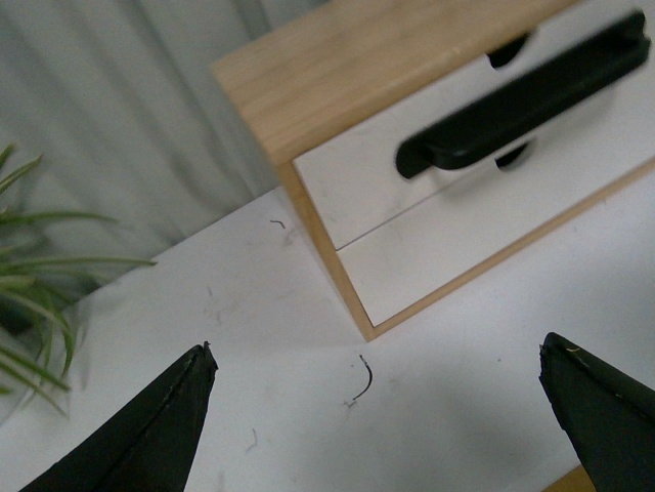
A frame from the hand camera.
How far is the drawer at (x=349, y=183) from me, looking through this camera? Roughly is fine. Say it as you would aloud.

ten inches

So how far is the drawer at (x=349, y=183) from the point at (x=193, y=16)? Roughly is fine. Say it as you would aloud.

thirteen inches

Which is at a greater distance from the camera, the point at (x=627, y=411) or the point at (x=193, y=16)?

the point at (x=193, y=16)

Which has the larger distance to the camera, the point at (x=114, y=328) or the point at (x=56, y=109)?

the point at (x=114, y=328)

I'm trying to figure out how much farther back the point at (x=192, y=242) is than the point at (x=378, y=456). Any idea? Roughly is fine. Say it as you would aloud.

twelve inches

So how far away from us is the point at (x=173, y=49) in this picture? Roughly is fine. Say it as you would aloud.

eighteen inches

